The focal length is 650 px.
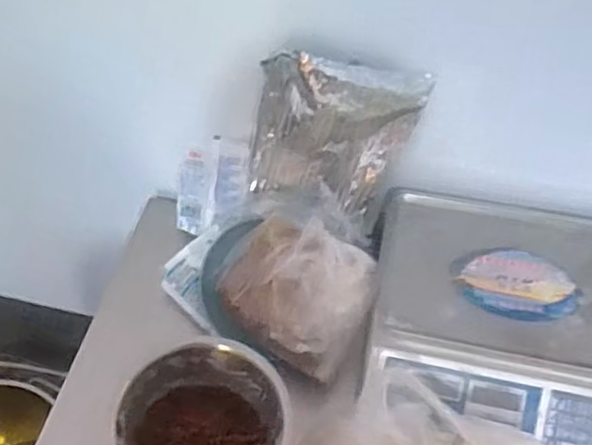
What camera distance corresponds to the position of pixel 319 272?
30.99 inches

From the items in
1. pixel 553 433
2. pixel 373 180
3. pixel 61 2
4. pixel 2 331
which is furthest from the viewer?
pixel 2 331

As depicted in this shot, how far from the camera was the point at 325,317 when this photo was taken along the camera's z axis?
0.798 metres

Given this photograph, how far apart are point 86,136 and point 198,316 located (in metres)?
1.011

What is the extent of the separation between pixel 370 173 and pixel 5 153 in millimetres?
1188

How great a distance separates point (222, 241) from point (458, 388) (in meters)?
0.343

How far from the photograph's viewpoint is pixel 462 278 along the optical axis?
85.1cm

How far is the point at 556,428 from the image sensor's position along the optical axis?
0.780 metres

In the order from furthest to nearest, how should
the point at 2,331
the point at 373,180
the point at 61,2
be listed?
1. the point at 2,331
2. the point at 61,2
3. the point at 373,180

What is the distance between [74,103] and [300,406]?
1150mm

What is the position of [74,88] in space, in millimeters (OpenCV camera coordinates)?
(-587, -354, 1670)

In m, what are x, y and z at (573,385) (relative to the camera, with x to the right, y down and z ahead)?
(0.314, 0.186, 0.779)

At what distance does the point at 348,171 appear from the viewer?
88.3 cm

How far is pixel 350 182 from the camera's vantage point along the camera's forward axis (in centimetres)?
89.0

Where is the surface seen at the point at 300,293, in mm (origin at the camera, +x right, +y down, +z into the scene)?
(4, 86, 790)

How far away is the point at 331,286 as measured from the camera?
79.4 centimetres

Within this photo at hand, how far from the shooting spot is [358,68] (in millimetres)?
786

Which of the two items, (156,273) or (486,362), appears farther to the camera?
(156,273)

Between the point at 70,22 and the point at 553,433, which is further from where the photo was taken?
the point at 70,22

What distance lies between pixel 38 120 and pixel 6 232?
33.5cm

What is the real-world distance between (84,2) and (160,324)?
102.5cm

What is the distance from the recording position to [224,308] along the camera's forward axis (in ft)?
2.789

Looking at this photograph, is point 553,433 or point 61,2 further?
point 61,2
